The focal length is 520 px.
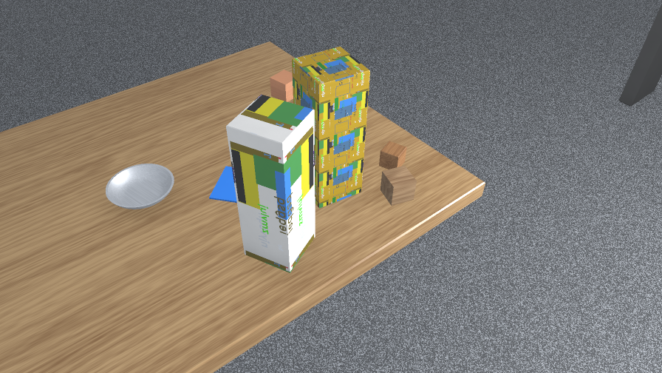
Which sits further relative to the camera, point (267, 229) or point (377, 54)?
point (377, 54)

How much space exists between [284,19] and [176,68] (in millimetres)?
646

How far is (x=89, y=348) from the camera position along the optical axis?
0.56 m

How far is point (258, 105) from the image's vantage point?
0.56m

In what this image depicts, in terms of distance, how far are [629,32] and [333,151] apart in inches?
96.00

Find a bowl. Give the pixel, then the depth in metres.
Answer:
(140,186), 0.746 metres

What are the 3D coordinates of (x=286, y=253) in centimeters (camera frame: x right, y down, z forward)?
(-5.3, 7.9, 61.6)

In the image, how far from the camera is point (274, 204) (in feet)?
1.87

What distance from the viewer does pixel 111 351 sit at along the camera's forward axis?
0.56 meters

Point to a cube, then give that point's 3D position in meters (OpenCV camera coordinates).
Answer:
(397,185), at (0.091, -0.002, 0.708)

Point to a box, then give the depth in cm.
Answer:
(335, 119), 63.7 cm

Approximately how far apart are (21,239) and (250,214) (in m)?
0.32

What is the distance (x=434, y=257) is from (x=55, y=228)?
100.9cm

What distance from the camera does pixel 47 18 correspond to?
8.323 ft

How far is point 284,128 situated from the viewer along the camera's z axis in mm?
525

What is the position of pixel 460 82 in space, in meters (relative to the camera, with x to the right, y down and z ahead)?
(0.531, -0.425, 2.145)

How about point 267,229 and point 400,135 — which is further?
point 400,135

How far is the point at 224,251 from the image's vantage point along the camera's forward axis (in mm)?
663

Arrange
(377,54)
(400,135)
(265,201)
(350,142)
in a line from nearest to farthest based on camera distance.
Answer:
(265,201), (350,142), (400,135), (377,54)

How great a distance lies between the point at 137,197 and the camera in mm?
729
